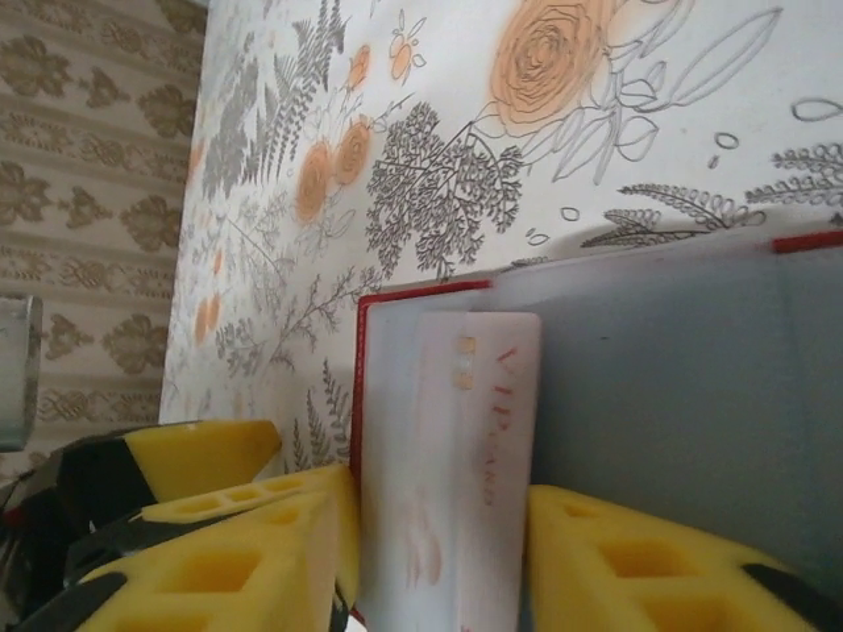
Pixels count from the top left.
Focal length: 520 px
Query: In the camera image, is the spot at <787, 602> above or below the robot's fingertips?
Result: Below
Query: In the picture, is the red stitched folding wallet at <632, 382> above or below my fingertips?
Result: Above
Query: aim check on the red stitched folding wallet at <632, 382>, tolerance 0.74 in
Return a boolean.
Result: False
